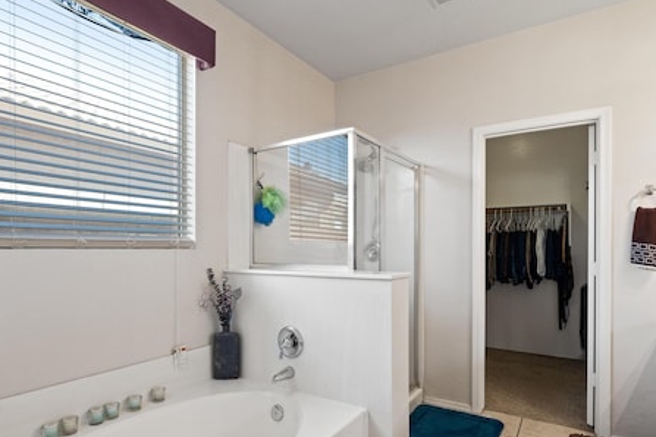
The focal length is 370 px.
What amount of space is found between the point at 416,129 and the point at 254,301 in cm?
185

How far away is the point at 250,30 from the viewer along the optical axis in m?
2.63

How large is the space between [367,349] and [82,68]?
1850 millimetres

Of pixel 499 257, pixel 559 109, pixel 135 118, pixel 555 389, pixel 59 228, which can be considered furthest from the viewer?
pixel 499 257

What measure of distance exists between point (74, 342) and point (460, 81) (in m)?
2.89

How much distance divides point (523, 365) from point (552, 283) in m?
1.02

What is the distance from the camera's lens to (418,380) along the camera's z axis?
9.26 feet

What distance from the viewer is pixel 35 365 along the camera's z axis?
5.07 feet

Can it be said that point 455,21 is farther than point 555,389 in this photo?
No

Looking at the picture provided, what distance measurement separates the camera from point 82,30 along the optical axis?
181cm

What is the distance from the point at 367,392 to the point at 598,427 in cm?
163

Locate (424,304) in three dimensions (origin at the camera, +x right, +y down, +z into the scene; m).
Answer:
(0.78, 0.69, 2.89)

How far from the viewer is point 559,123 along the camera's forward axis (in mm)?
2446

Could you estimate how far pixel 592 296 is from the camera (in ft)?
7.65

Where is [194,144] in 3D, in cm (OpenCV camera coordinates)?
(-75, -41, 220)

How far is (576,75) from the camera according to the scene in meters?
2.41

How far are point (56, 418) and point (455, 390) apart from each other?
2.43 m

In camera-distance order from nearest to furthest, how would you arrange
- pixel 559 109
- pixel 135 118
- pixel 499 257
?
1. pixel 135 118
2. pixel 559 109
3. pixel 499 257

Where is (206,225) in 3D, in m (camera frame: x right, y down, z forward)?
(-0.71, 0.05, 2.23)

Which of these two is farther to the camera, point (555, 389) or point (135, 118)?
point (555, 389)

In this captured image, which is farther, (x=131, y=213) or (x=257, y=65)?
(x=257, y=65)

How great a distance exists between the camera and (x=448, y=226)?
281cm

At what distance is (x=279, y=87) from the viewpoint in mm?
2838
